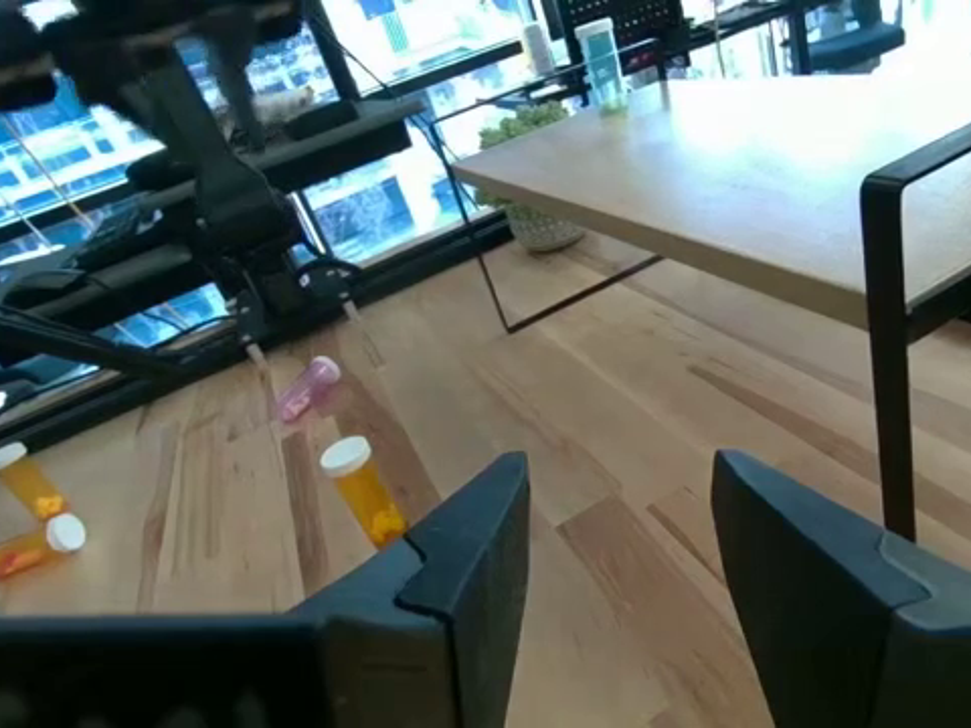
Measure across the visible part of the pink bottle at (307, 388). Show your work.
Actual size: about 6.3 cm
Edge pixels: (280, 416), (334, 362)
Size in pixels = sqrt((334 - 280)^2 + (416 - 362)^2) = 76 px
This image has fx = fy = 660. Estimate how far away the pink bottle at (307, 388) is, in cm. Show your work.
Depth = focal length * actual size / size in pixels = 660 * 6.3 / 76 = 54.7 cm
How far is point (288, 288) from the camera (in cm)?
69.4
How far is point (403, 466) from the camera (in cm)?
43.2
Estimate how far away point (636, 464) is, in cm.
36.8
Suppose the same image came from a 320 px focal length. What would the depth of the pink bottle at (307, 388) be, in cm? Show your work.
Depth = focal length * actual size / size in pixels = 320 * 6.3 / 76 = 26.5 cm
